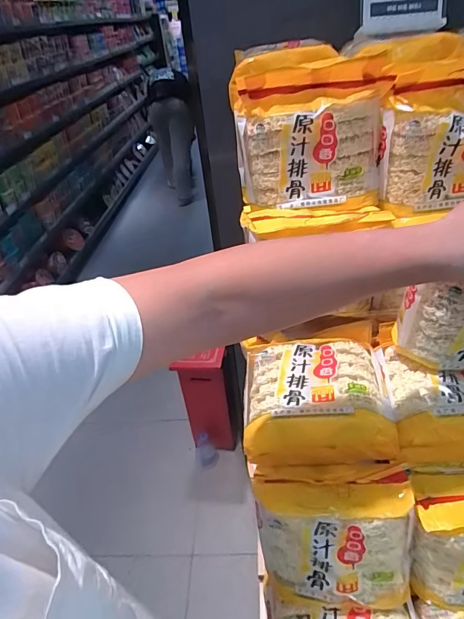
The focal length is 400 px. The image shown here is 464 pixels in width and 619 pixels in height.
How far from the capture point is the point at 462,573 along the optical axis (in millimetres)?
497

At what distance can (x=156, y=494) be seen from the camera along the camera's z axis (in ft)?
5.662

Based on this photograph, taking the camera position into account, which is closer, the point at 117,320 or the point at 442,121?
the point at 117,320

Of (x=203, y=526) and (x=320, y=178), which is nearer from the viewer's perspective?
(x=320, y=178)

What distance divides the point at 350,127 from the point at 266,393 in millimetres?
386

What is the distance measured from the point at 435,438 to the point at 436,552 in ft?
0.506

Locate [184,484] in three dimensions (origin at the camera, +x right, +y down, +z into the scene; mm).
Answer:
(-199, 747, 1710)

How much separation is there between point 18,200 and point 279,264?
240.2 cm

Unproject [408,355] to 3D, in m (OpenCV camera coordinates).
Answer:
(0.244, 0.063, 0.541)

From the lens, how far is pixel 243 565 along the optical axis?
4.677ft

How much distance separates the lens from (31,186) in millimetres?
2417

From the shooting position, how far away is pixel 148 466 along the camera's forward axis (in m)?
1.824

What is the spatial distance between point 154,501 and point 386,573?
4.581ft

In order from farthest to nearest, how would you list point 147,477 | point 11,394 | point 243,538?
point 147,477
point 243,538
point 11,394

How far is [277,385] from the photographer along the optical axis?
0.557 metres

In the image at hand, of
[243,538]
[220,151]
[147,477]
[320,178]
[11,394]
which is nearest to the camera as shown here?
[11,394]

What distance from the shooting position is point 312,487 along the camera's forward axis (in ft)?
1.684

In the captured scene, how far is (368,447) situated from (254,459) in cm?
15.0

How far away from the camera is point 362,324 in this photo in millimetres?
626

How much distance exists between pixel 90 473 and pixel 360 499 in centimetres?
166.0

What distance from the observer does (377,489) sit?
495 millimetres

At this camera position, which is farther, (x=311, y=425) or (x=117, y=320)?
(x=311, y=425)

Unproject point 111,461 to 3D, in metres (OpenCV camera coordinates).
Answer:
(-0.559, 0.707, 1.868)
